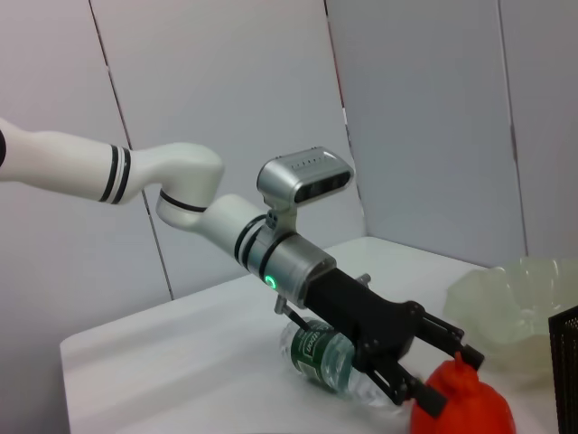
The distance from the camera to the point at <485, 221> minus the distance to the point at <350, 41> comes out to -17.7 cm.
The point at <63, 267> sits 89.2 cm from the camera.
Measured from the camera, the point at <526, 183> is 70.4 cm away.
